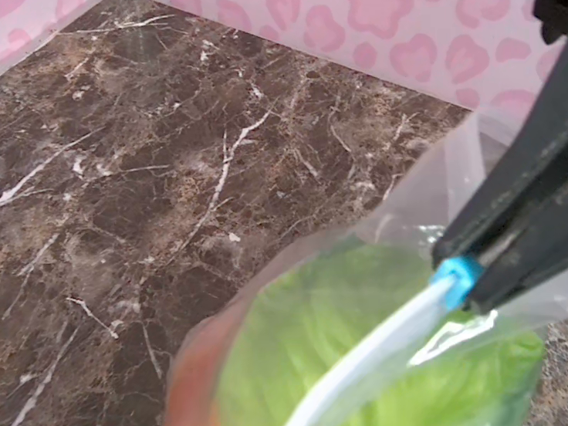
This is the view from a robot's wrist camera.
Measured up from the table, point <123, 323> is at 0.00 m.
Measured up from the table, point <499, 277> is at 0.27 m.
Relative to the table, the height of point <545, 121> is 0.30 m.
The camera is 0.37 m above the table.
